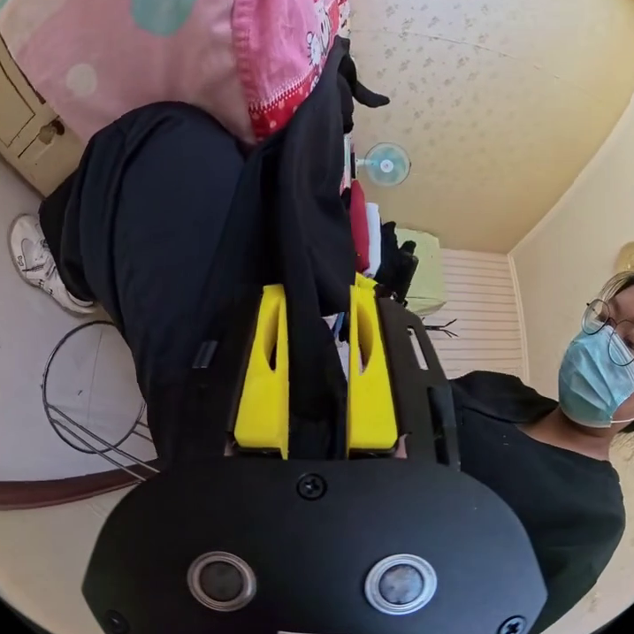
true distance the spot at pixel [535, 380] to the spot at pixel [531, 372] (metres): 0.12
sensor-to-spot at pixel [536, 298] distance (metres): 2.36
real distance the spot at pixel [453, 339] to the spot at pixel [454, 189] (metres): 1.85
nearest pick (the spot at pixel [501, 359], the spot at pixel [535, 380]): spot at pixel [535, 380]
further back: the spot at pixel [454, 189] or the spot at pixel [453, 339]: spot at pixel [453, 339]
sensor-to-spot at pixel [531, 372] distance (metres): 2.36
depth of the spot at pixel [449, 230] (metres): 2.87
